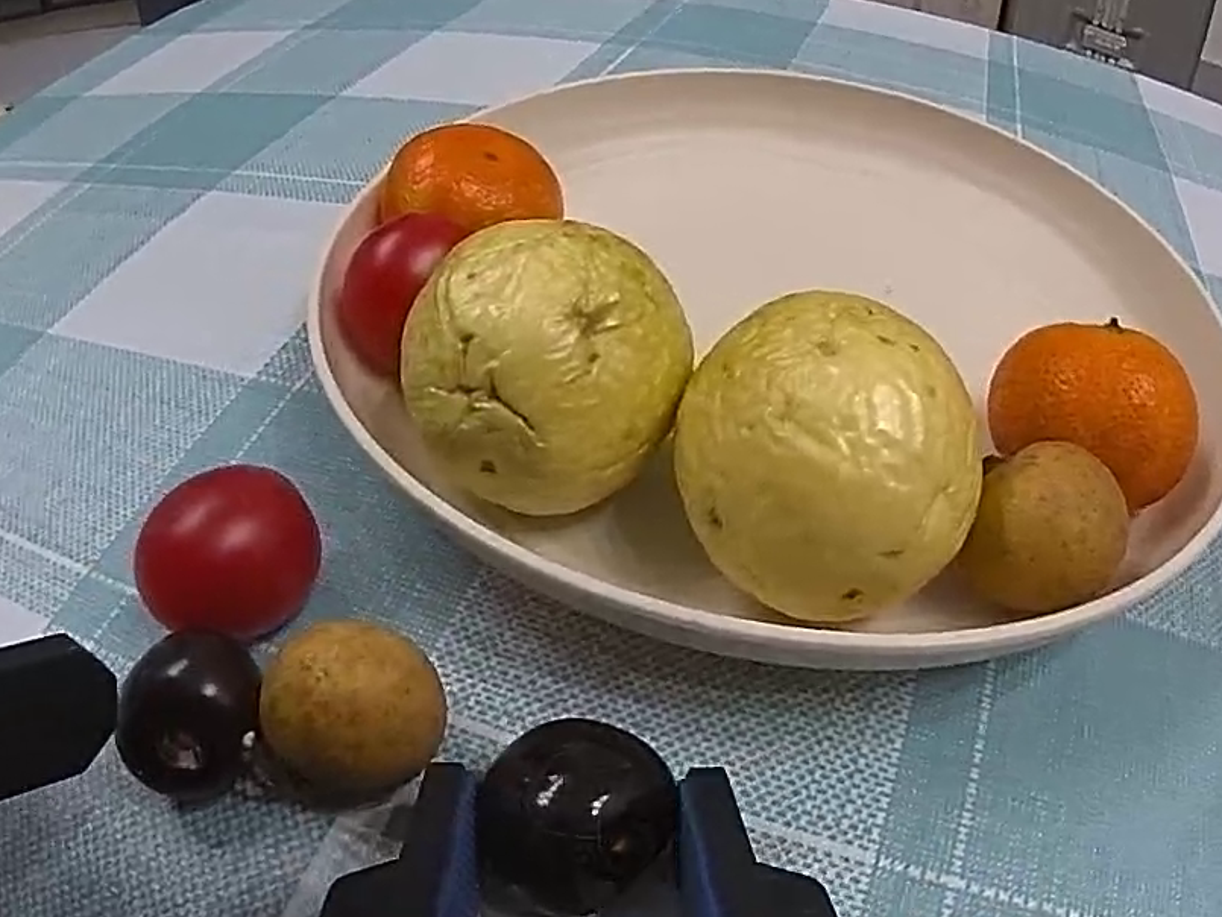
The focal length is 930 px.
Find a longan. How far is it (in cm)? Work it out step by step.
Pixel: (354, 705)
Edges: (258, 715), (447, 715)
Apparent span = 447 - 258 = 189 px
Real span ~ 2.7 cm
Depth = focal length * real span / apparent span = 930 * 2.7 / 189 = 13.3 cm
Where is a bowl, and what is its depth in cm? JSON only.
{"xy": [1198, 527], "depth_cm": 13.8}
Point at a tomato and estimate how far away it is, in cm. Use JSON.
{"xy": [226, 550], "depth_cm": 14.2}
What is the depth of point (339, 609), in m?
0.166
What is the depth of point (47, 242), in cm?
26.4
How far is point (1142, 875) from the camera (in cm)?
12.6
